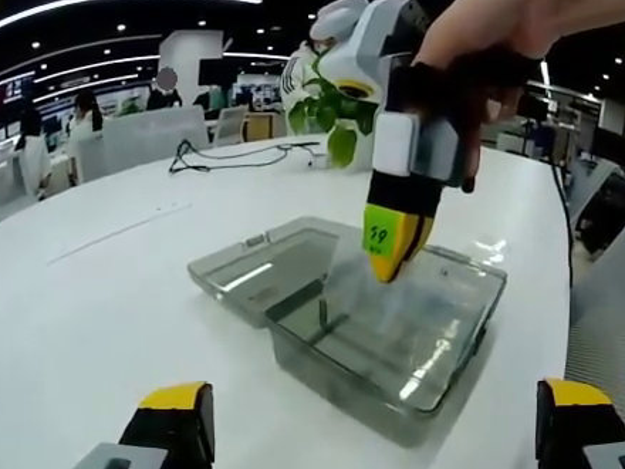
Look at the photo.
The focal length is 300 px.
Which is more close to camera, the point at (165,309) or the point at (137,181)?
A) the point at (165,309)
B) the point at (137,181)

A

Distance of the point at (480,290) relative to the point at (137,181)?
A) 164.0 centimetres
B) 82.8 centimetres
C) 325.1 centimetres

B

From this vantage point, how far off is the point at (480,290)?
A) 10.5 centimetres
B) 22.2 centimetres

B

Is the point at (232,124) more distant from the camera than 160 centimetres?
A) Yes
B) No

A

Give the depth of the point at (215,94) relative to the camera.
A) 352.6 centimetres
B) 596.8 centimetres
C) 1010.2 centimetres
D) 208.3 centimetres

A

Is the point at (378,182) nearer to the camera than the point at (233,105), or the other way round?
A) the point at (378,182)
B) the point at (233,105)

A

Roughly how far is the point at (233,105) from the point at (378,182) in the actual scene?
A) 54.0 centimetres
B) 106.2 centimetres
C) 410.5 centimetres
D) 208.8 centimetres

C

